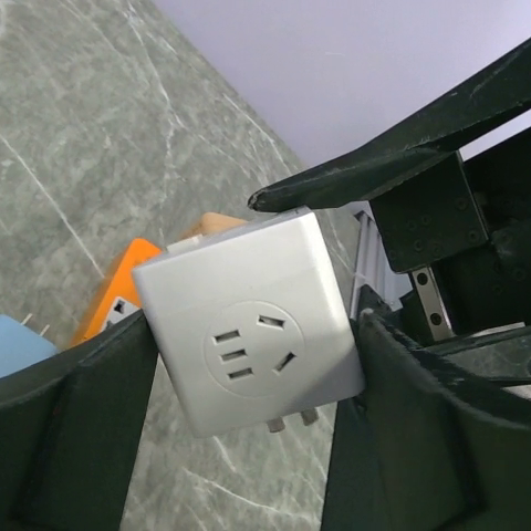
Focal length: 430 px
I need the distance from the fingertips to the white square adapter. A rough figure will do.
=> 2 cm
